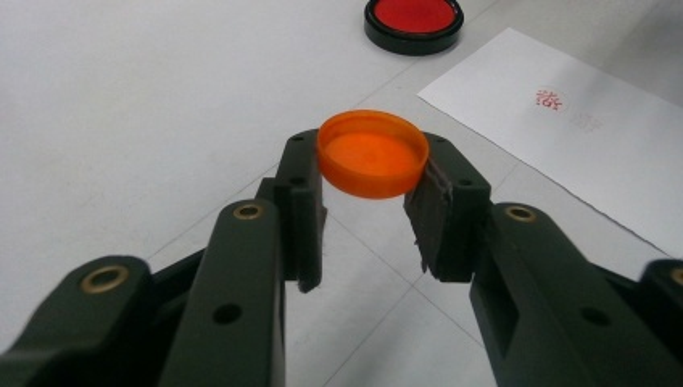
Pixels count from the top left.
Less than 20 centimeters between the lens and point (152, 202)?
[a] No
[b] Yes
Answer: [b] Yes
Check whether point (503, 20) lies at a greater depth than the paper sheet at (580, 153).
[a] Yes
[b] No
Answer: [a] Yes
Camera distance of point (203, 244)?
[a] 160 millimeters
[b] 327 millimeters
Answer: [a] 160 millimeters
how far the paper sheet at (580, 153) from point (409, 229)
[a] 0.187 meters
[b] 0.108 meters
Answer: [b] 0.108 meters
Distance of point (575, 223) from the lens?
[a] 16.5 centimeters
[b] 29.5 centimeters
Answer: [a] 16.5 centimeters
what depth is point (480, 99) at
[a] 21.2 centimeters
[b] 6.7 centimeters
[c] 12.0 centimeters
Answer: [a] 21.2 centimeters
